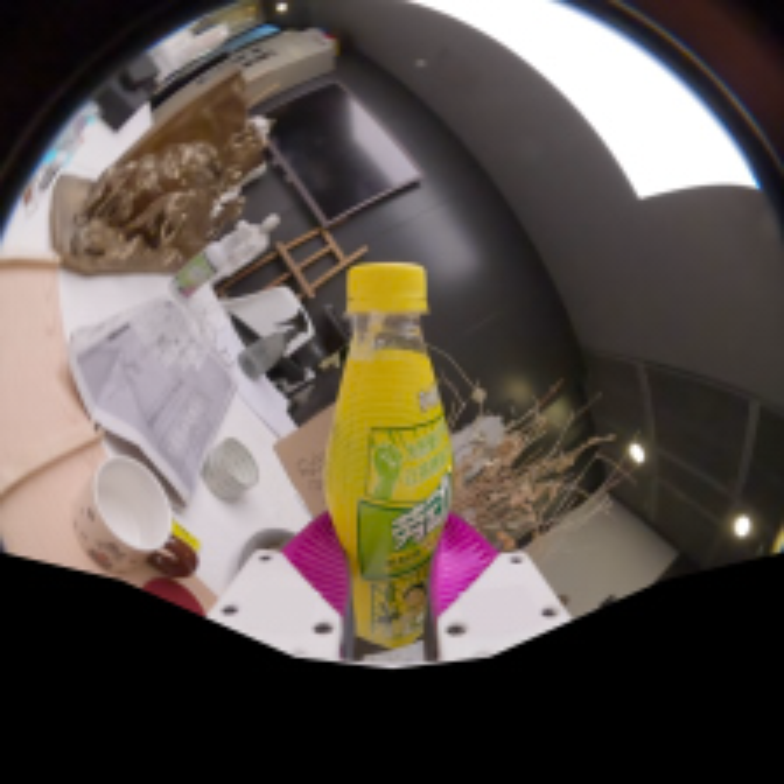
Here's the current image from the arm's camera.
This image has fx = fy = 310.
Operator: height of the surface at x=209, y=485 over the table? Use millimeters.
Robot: 0
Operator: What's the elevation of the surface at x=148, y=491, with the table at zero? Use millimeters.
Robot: 75
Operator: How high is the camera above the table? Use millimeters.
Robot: 315
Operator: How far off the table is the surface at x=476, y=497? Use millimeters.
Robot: 331
